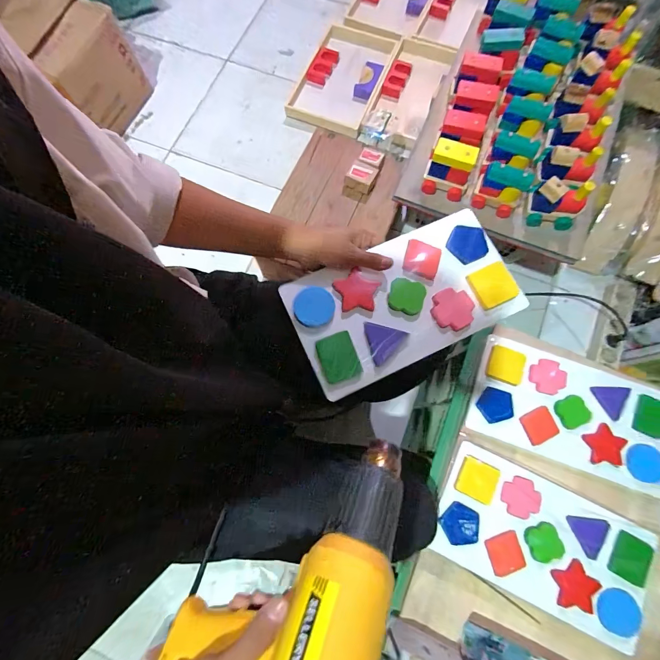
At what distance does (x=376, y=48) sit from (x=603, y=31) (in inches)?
27.87

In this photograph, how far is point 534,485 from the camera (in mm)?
500

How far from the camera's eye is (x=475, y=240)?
0.461 metres

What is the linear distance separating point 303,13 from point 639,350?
1.591 meters

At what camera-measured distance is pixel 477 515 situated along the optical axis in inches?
19.33

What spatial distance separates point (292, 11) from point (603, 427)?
1679 millimetres

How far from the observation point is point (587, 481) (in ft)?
1.649

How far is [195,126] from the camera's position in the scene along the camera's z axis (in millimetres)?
1120

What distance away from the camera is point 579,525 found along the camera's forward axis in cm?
48.6

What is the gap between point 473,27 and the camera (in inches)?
35.29

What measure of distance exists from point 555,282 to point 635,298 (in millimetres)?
194

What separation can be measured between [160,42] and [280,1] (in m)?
0.492

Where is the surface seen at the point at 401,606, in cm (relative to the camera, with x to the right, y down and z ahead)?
(10.1, 39.1, 47.6)

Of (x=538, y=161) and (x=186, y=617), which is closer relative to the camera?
(x=186, y=617)

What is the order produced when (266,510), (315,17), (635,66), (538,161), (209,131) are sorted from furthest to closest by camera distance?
(315,17) > (209,131) > (635,66) > (538,161) > (266,510)

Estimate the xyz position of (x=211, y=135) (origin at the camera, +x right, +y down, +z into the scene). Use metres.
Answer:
(-0.392, -0.646, 1.115)

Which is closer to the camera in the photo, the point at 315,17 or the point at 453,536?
the point at 453,536

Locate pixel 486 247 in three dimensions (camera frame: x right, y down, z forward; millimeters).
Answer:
(214, -112, 461)

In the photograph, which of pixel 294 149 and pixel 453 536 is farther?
pixel 294 149

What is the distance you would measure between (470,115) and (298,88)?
2.333 feet

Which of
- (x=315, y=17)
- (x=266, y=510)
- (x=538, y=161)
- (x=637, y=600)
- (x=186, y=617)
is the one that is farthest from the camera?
(x=315, y=17)

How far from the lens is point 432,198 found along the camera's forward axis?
0.745 metres

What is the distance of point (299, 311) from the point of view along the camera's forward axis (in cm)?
43.1
